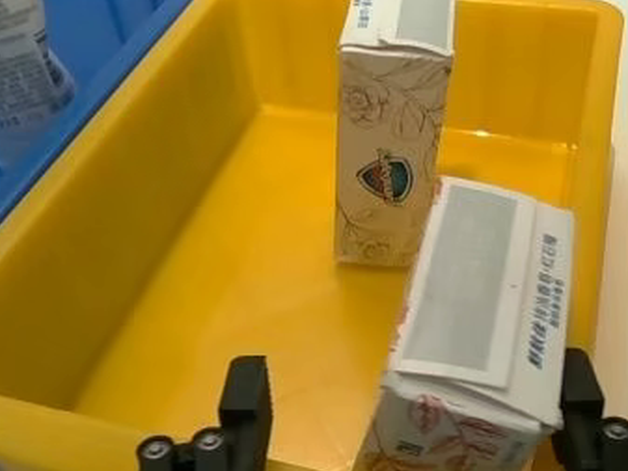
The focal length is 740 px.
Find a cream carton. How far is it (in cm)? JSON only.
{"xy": [392, 110], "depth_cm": 21.7}
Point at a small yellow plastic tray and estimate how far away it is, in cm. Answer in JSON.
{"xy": [21, 334], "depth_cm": 22.2}
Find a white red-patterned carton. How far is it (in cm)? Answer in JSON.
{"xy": [476, 337], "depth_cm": 14.7}
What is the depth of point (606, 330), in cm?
27.2
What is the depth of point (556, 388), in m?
0.156
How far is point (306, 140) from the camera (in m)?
0.337
